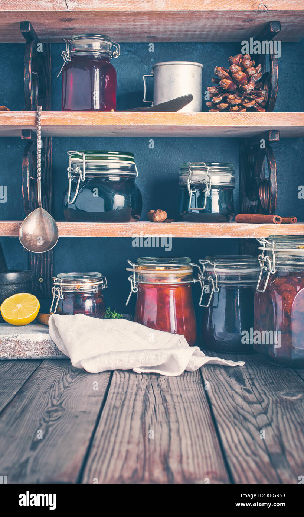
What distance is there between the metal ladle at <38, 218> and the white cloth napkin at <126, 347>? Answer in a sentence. It's about 24.4 cm.
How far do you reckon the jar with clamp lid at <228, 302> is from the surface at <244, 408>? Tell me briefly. Best guess: 22.7 cm.
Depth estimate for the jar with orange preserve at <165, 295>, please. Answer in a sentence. That's 110.3 cm.
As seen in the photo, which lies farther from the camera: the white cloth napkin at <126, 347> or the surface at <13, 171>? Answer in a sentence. The surface at <13, 171> is farther.
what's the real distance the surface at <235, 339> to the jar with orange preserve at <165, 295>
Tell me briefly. Approximately 12.9 cm.
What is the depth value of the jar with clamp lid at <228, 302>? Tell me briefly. 110.2 cm.
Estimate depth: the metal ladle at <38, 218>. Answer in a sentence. The camera is 110.3 cm from the metal ladle at <38, 218>.
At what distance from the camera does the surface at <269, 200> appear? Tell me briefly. Roughly 113.8 cm.
